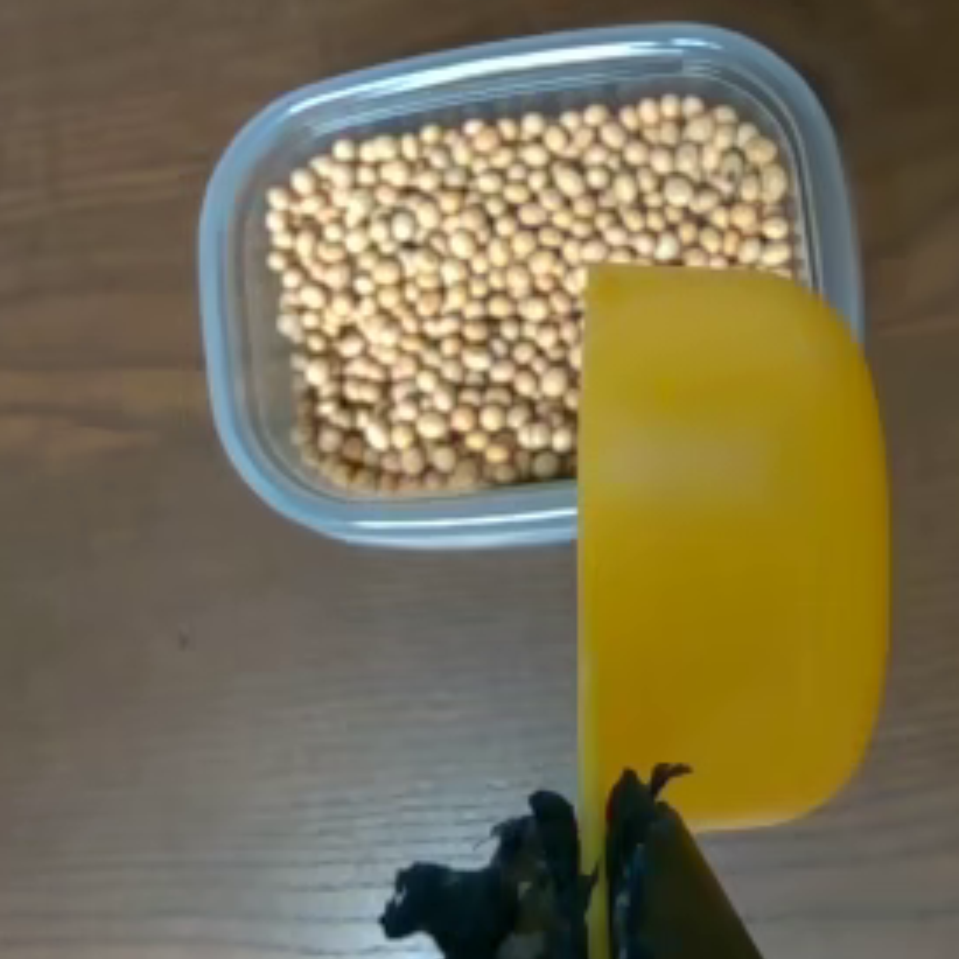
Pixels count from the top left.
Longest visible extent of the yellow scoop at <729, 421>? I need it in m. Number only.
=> 0.056
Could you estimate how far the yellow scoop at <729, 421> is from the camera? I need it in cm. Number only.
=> 11.0
